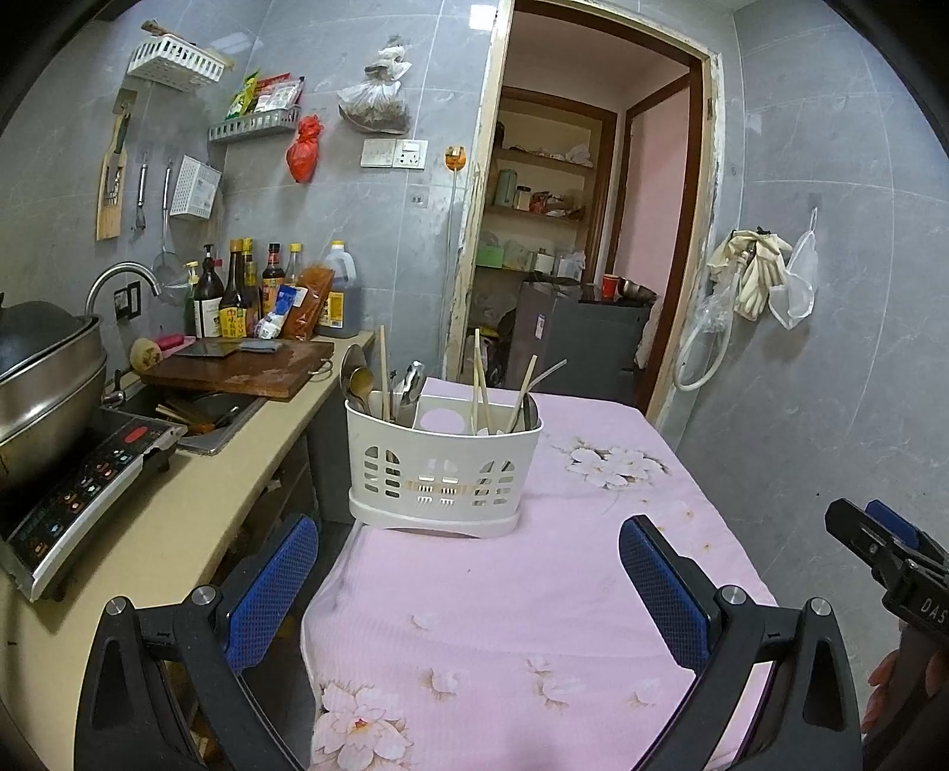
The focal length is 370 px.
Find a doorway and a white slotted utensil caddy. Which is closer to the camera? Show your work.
Doorway: pixel (519, 233), depth ≈ 209.6 cm
White slotted utensil caddy: pixel (413, 477), depth ≈ 33.3 cm
Comparison: 33.3 < 209.6
Answer: white slotted utensil caddy
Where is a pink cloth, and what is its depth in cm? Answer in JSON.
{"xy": [519, 652], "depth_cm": 24.4}
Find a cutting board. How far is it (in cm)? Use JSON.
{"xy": [274, 376], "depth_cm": 57.2}
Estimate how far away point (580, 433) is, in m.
0.615
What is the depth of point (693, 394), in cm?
107.1
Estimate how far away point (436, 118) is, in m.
0.724
